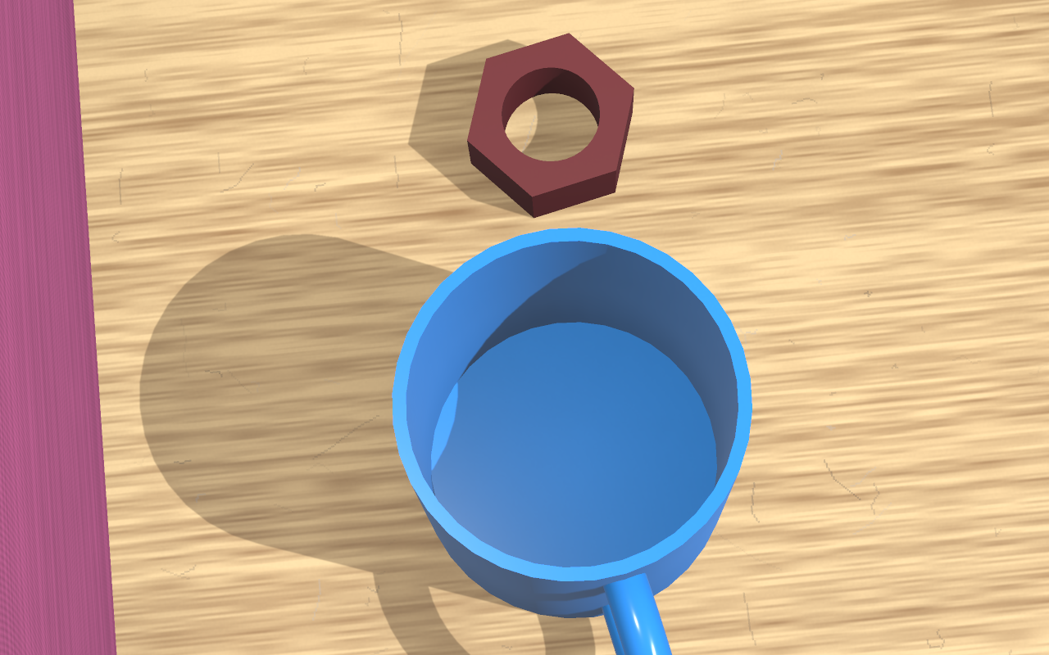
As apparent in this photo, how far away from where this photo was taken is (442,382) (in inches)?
21.51

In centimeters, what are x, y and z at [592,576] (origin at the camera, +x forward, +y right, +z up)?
(47.5, 1.5, -5.3)

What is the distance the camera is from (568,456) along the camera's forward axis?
56.3 centimetres

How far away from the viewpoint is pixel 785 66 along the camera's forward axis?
588 millimetres

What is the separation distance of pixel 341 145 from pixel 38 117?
0.278 ft

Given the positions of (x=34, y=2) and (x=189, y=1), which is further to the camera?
(x=189, y=1)

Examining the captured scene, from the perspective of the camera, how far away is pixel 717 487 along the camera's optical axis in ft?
1.57

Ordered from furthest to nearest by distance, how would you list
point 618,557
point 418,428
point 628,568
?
point 618,557, point 418,428, point 628,568

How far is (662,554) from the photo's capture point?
0.48 m

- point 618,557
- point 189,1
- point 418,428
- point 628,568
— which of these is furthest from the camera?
point 189,1

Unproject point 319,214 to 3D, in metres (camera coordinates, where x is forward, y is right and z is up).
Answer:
(0.582, -0.053, 0.029)

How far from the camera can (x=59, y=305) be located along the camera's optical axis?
0.54m

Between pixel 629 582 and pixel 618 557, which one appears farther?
pixel 618 557

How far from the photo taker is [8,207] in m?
0.49

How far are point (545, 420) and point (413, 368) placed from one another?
80 mm

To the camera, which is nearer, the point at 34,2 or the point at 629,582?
the point at 629,582

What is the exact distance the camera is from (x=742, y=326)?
57.3 centimetres

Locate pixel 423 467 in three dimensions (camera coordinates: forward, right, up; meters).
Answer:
(0.523, -0.024, -0.033)

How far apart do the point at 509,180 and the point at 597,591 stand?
119 millimetres

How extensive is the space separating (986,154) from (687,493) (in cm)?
11.9

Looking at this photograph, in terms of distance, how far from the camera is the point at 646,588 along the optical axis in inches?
19.15

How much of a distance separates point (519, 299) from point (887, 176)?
11.1 cm

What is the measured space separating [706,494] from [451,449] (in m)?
0.07
